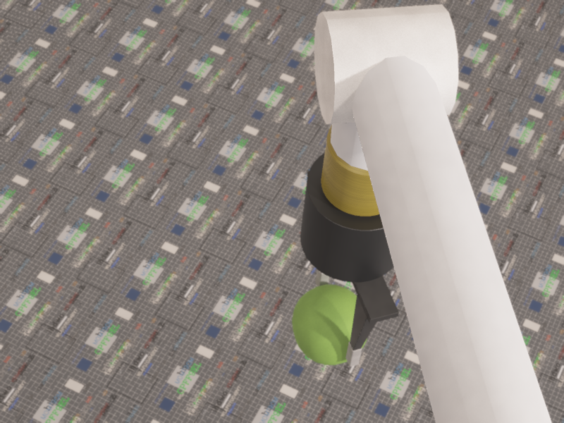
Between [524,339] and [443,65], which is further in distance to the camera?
[524,339]

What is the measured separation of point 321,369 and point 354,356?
1.063m

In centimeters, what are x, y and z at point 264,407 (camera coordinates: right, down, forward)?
(-2.7, 31.2, 193.9)

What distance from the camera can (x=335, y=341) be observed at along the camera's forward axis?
93.9cm

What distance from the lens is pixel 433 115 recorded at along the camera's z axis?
2.192 feet

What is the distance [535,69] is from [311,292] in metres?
1.578

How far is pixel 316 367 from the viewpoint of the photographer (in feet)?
6.523

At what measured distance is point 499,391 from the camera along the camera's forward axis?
0.547 m

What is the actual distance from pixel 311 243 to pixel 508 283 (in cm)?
132.3

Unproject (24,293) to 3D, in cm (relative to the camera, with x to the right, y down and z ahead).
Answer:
(-43.1, 13.7, 204.2)

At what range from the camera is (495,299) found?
58.6 cm

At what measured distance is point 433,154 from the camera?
645 millimetres

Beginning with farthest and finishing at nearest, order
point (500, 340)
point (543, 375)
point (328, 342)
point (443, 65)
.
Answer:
point (543, 375) > point (328, 342) > point (443, 65) > point (500, 340)

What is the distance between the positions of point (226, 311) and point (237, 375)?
0.123 m

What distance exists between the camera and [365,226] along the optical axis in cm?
80.5

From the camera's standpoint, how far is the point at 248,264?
2.103 m

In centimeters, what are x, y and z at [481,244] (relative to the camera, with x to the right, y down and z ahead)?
(10.0, 1.7, 61.0)

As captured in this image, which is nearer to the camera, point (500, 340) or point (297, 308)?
point (500, 340)

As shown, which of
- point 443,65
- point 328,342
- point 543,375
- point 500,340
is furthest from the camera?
point 543,375

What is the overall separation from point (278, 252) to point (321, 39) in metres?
1.410

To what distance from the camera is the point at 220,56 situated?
2397 mm

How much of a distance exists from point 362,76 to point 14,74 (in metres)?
1.745

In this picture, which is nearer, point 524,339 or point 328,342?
point 328,342
